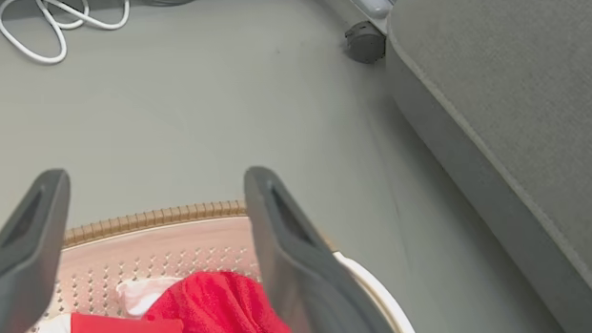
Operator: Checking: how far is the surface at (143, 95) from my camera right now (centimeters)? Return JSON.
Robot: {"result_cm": 59.1}
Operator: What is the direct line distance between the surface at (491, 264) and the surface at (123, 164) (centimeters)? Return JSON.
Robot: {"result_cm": 43.8}
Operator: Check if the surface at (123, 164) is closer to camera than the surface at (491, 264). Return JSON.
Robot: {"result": true}
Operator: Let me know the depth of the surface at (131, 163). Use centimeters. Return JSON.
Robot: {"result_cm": 52.1}
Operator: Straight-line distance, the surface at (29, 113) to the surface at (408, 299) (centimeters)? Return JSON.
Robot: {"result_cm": 48.5}
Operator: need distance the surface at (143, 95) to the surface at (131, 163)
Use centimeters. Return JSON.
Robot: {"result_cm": 11.5}
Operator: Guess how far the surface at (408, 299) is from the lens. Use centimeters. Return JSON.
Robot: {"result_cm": 53.9}
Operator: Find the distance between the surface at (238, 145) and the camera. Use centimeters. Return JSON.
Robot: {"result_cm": 59.0}
